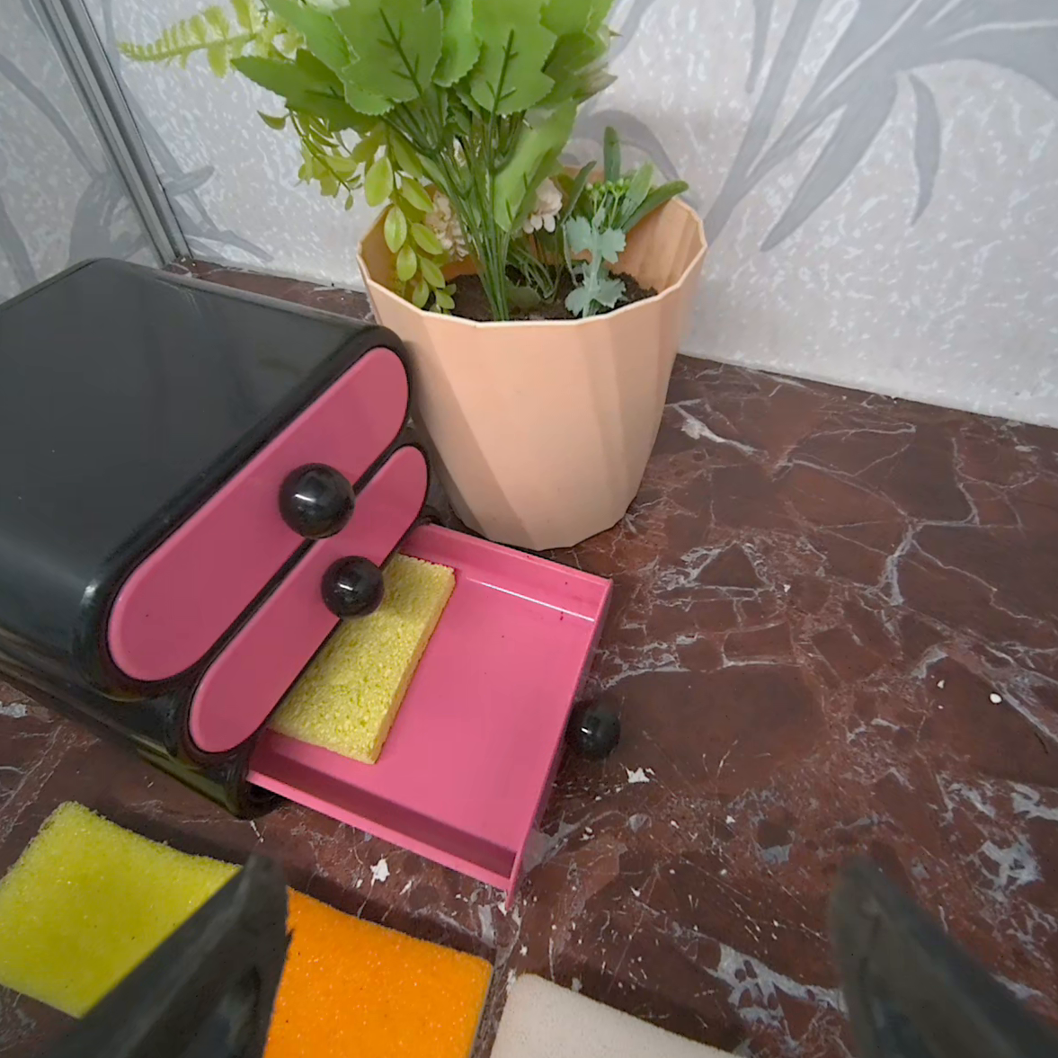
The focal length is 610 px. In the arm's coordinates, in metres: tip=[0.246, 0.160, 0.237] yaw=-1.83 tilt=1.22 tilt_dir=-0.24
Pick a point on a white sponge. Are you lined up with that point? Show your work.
White sponge: at (595, 1029)
Where the gripper would land if lowered vertically: (585, 1048)
Gap right in the picture ≈ 0.005 m
Gap up in the picture ≈ 0.005 m
Picture right, in the arm's axes = (cos(yaw), sin(yaw)) = (cos(-1.83), sin(-1.83)) = (-0.256, -0.967)
Picture up, in the arm's axes = (-sin(yaw), cos(yaw)) = (0.967, -0.256)
Move = gap right × picture right + gap up × picture up = 0.005 × (-0.256, -0.967) + 0.005 × (0.967, -0.256) = (0.004, -0.006) m
Goal = tip + move = (0.246, 0.160) + (0.004, -0.006) = (0.250, 0.154) m
Length of the move = √(0.004² + (-0.006)²) = 0.007 m
Lined up (within 0.02 m)? 0.007 < 0.02, so yes
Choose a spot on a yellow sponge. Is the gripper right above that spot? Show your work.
Yellow sponge: at (362, 662)
Where the gripper would land if lowered vertically: (585, 1048)
Gap right in the picture ≈ -0.124 m
Gap up in the picture ≈ 0.163 m
Picture right, in the arm's axes = (cos(yaw), sin(yaw)) = (cos(-1.83), sin(-1.83)) = (-0.256, -0.967)
Picture up, in the arm's axes = (-sin(yaw), cos(yaw)) = (0.967, -0.256)
Move = gap right × picture right + gap up × picture up = -0.124 × (-0.256, -0.967) + 0.163 × (0.967, -0.256) = (0.189, 0.078) m
Goal = tip + move = (0.246, 0.160) + (0.189, 0.078) = (0.435, 0.238) m
Length of the move = √(0.189² + 0.078²) = 0.204 m
Lined up (within 0.02 m)? 0.204 ≥ 0.02, so no
